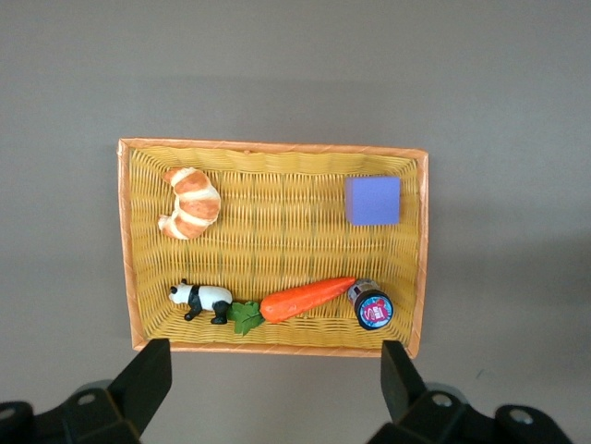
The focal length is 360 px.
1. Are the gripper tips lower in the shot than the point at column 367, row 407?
no
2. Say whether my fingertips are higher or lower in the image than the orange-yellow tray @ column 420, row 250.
lower
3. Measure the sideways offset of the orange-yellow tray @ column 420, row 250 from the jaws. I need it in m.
right: 0.170 metres
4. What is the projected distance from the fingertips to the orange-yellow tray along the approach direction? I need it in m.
0.308 metres
